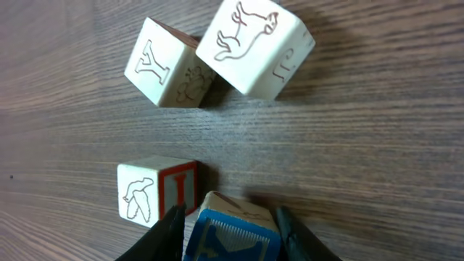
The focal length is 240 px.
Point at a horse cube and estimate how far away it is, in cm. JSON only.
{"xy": [156, 178], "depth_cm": 11.0}
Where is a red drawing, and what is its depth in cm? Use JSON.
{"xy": [257, 25], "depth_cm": 8.0}
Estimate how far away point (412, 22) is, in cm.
8.3
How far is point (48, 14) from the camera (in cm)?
21.0
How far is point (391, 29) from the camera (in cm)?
8.6
